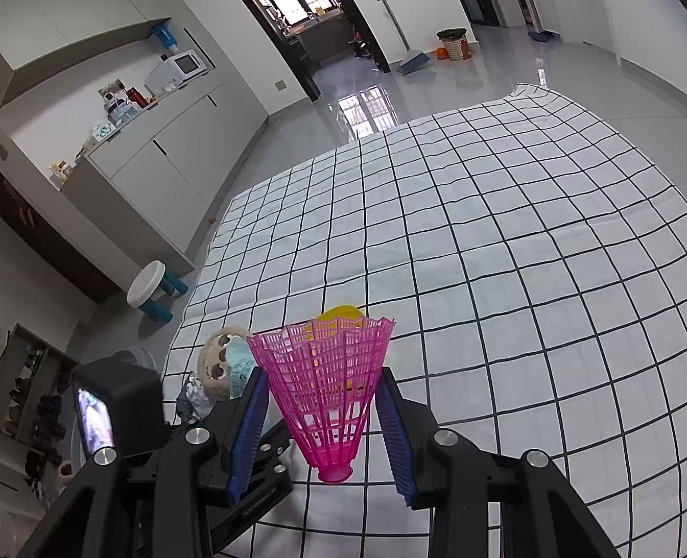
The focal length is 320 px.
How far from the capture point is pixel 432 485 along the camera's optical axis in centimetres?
6.1

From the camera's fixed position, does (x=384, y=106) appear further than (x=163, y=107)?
Yes

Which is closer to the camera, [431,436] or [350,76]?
[431,436]

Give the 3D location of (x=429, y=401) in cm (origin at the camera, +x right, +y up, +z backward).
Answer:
(6.4, -8.7, -20.9)

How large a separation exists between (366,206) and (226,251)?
238 mm

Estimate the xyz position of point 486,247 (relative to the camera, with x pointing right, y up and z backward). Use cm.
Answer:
(13.4, 3.1, -27.3)

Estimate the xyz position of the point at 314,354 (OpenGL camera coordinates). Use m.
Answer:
(-0.011, -0.029, -0.121)

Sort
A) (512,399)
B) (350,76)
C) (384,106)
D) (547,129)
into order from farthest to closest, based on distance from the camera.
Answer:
1. (350,76)
2. (384,106)
3. (547,129)
4. (512,399)

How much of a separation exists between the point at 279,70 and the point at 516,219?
3.049 metres

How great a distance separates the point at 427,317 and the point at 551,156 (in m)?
0.275

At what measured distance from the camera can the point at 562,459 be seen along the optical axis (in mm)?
139

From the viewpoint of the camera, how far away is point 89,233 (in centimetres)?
129.1

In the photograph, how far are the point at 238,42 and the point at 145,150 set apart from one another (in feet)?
5.886

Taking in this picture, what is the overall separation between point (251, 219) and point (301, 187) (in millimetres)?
101

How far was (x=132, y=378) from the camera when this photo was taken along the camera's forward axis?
0.377 ft

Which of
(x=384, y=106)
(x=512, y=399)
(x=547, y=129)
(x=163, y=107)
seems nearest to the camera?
(x=512, y=399)

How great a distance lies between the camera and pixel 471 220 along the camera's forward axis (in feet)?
0.993

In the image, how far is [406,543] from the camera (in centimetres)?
14.6

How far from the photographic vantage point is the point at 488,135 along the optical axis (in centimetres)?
38.8

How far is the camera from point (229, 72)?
2.282m

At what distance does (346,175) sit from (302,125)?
2.160 m

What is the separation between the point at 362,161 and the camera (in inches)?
18.78
